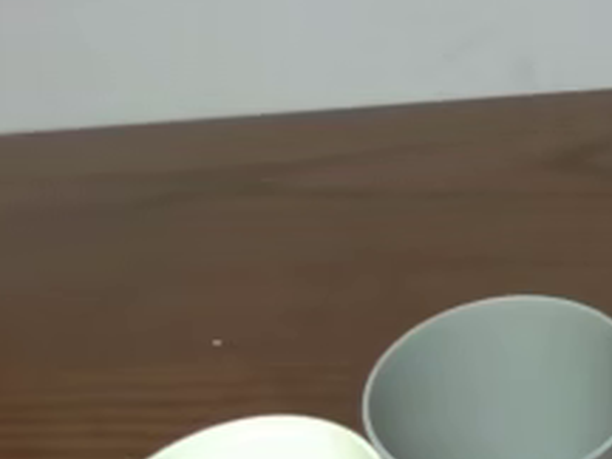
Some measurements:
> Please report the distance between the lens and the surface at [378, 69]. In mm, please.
612 millimeters.
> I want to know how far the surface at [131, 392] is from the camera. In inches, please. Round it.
Maybe 17 inches.
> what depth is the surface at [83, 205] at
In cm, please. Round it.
60 centimeters or so.
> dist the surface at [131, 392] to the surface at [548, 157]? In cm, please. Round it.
About 26 centimeters.
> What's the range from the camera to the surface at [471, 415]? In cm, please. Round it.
Maybe 28 centimeters.
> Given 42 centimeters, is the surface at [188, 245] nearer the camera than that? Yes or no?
no
